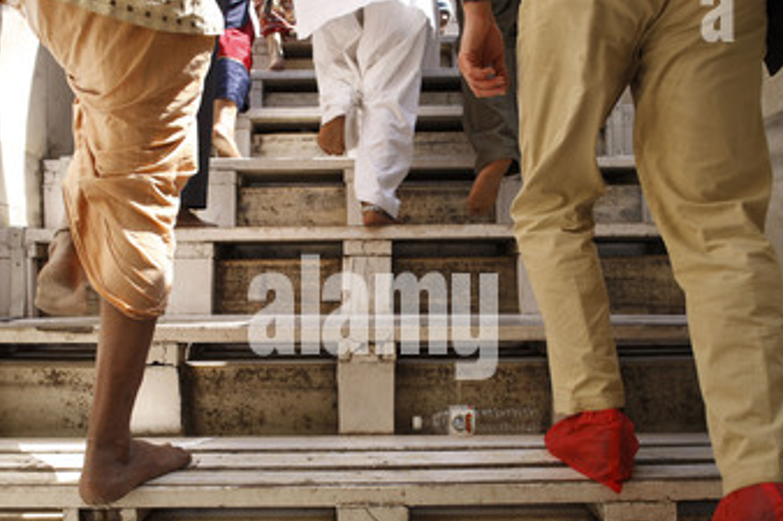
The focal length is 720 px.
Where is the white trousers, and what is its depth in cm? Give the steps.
Position in the image: (374, 91)
Edges: (369, 5), (381, 207)
Size in the image = √((381 - 369)² + (207 - 5)²) = 202 px
Actual size ≈ 65.6 cm
Distance = focal length × actual size / size in the image = 720 × 65.6 / 202 = 233.8 cm
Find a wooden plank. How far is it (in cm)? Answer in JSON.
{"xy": [316, 461], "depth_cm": 160.7}
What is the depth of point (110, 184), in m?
1.39
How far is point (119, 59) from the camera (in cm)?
134.8
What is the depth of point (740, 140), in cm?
131.4
